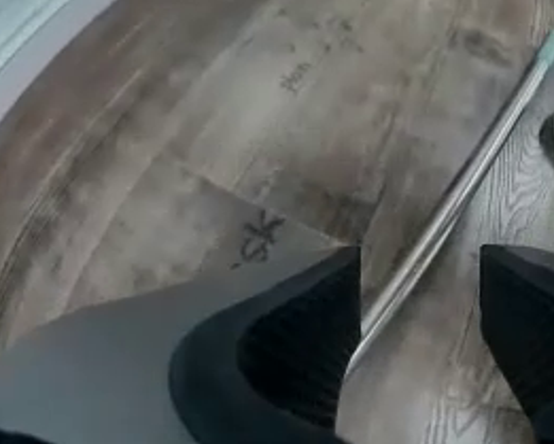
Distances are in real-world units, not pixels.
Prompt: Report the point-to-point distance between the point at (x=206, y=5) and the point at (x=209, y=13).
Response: 18 millimetres.

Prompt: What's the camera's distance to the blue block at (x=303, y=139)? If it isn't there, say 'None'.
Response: None

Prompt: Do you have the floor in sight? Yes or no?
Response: Yes.

